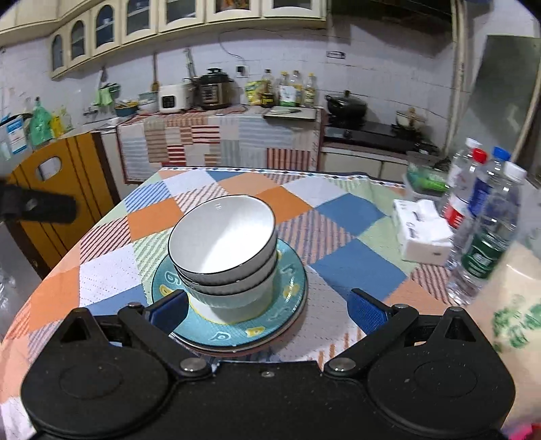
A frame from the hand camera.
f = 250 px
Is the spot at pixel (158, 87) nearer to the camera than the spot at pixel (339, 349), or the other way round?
spot at pixel (339, 349)
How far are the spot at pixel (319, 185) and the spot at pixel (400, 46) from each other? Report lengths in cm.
146.6
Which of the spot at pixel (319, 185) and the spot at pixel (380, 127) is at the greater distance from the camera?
spot at pixel (380, 127)
